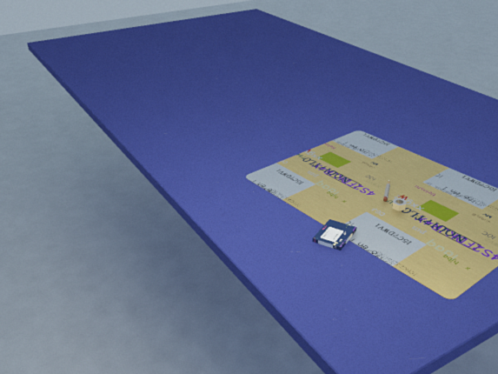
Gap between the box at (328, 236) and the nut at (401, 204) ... 115 millimeters
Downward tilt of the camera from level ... 30 degrees
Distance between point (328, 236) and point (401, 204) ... 185 millimeters
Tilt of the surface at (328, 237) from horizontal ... 1 degree
